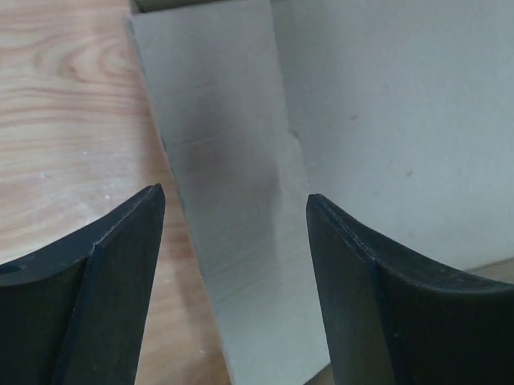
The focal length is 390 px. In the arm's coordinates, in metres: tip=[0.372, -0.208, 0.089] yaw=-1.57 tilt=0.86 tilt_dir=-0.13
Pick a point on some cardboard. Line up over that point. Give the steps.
Cardboard: at (410, 35)
Going straight down, the gripper lands at: (231, 195)
Error right in the picture ~ 0.108 m
Error up in the picture ~ 0.083 m
Picture right, in the arm's axes = (cos(yaw), sin(yaw)) = (cos(-1.57), sin(-1.57)) = (0.001, -1.000)
Picture up, in the arm's axes = (-sin(yaw), cos(yaw)) = (1.000, 0.001)
Move = error right * picture right + error up * picture up = 0.108 * (0.001, -1.000) + 0.083 * (1.000, 0.001) = (0.083, -0.108) m
Target = tip + move = (0.372, -0.208) + (0.083, -0.108) = (0.455, -0.316) m
Length of the move = sqrt(0.083**2 + (-0.108)**2) = 0.136 m
Lined up before moving (within 0.02 m)? 0.136 >= 0.02, so no
